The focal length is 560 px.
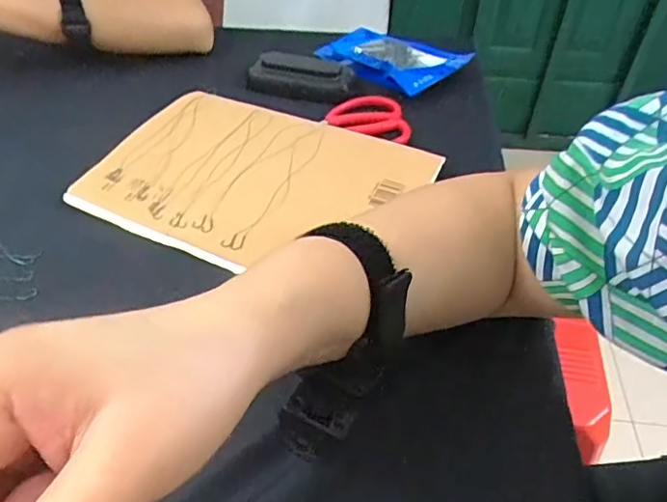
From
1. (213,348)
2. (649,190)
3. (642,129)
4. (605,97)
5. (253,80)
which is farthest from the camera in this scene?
(605,97)

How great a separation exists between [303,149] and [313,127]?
3.6 centimetres

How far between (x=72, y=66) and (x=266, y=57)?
0.676 feet

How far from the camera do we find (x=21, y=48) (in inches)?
22.59

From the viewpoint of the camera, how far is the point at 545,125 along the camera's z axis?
1789 mm

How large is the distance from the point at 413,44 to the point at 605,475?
47.6cm

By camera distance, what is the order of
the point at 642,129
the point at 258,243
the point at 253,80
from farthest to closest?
the point at 253,80, the point at 258,243, the point at 642,129

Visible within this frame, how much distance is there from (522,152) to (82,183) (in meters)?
1.675

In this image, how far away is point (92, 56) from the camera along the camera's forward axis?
0.590m

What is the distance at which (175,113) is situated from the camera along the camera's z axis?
0.520 metres

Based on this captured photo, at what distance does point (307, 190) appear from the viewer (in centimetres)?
46.3

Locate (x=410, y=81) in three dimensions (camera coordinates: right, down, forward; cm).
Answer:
(7.9, -17.4, 57.5)

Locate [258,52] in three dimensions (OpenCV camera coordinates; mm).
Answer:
(-80, -213, 599)

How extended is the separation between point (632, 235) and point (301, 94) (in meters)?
0.412

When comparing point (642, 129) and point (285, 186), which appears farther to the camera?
point (285, 186)

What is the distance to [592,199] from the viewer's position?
266 mm

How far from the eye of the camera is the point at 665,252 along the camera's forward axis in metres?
0.234

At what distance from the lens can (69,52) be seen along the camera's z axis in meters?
0.580

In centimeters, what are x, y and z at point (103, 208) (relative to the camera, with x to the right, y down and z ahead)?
(-18.0, -3.4, 43.6)

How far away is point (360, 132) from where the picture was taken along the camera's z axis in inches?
20.48

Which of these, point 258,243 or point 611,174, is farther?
point 258,243

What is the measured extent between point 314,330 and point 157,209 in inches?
10.69
